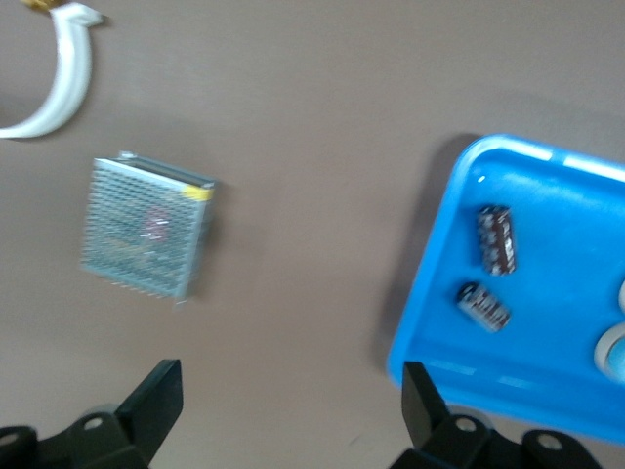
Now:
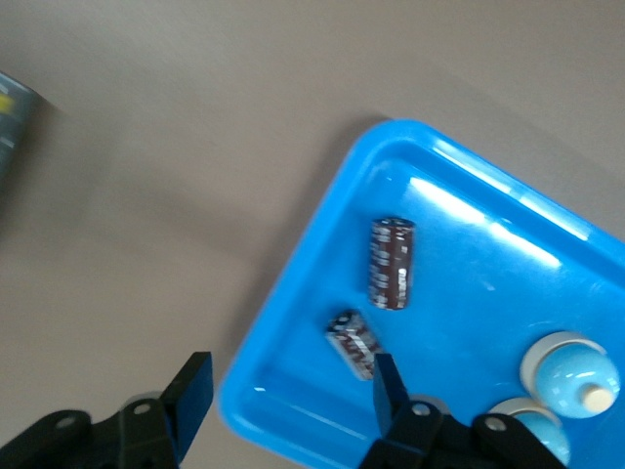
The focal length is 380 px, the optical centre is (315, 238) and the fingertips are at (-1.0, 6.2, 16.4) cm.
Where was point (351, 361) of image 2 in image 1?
[484, 318]
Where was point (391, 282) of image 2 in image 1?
[500, 254]
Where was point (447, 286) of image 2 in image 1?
[544, 247]
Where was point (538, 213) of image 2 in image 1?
[606, 177]
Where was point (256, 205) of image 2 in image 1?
[384, 221]
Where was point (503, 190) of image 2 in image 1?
[571, 165]
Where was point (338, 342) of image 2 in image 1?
[469, 307]
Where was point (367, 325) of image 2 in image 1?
[488, 290]
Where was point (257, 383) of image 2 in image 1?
[412, 354]
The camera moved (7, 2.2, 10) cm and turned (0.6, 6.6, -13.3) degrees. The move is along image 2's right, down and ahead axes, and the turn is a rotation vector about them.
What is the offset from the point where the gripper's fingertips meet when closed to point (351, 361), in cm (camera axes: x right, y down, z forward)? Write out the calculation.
In image 1: (484, 318)
Lens distortion: small
Corrected for the turn = (484, 318) rotated by (-0.6, -6.6, 13.3) degrees = (413, 349)
Shift in x = 413 - 351 = 62 px
Pixels from centre = 413 - 315 = 98 px
Depth = (focal length × move right - pixels from centre × move ahead) / shift = (380 × 7 - 98 × 10) / 62 = (2660 - 980) / 62 = 1680 / 62 = 27.1 cm
Right of the camera = (x - centre x) × depth / focal length = (351 - 315) × 27.1 / 380 = 2.6 cm
Down from the camera = (y - centre y) × depth / focal length = (361 - 238) × 27.1 / 380 = 8.8 cm
From the fingertips = (right, down, depth) - fingertips = (2.6, 8.8, 27.1) - (-1.0, 6.2, 16.4) = (3.6, 2.6, 10.7) cm
Between the fingers? no
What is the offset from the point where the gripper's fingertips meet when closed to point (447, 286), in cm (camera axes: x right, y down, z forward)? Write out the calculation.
In image 1: (544, 247)
Lens distortion: small
Corrected for the turn = (544, 247) rotated by (-0.6, -6.6, 13.3) degrees = (481, 295)
Shift in x = 481 - 447 = 34 px
Pixels from centre = 481 - 315 = 166 px
Depth = (focal length × move right - pixels from centre × move ahead) / shift = (380 × 7 - 166 × 10) / 34 = (2660 - 1660) / 34 = 1000 / 34 = 29.4 cm
Right of the camera = (x - centre x) × depth / focal length = (447 - 315) × 29.4 / 380 = 10.2 cm
Down from the camera = (y - centre y) × depth / focal length = (286 - 238) × 29.4 / 380 = 3.7 cm
From the fingertips = (right, down, depth) - fingertips = (10.2, 3.7, 29.4) - (-1.0, 6.2, 16.4) = (11.2, -2.5, 13.0) cm
Between the fingers? no
